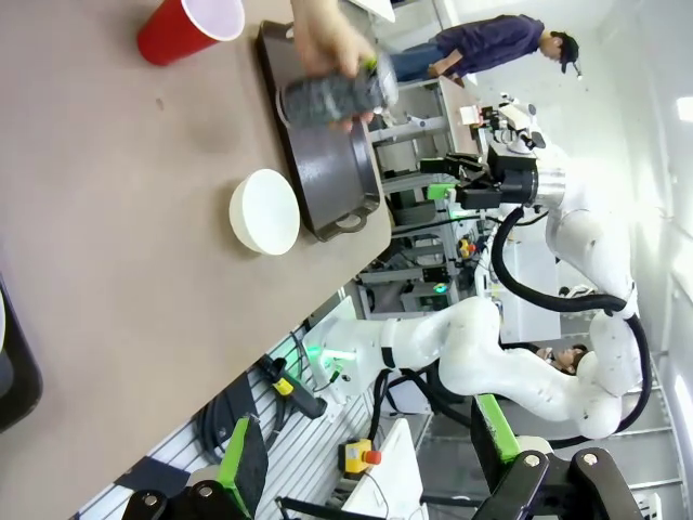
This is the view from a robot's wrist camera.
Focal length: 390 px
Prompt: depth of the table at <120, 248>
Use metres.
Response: 0.389 metres.

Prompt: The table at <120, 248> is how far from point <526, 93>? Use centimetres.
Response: roughly 442.5 centimetres

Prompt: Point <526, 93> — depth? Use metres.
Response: I'd say 3.668 metres.

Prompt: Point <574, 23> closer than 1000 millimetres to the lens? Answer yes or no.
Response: No

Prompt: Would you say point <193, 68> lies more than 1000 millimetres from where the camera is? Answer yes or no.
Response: No

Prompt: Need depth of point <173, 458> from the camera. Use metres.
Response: That's 0.555 metres.

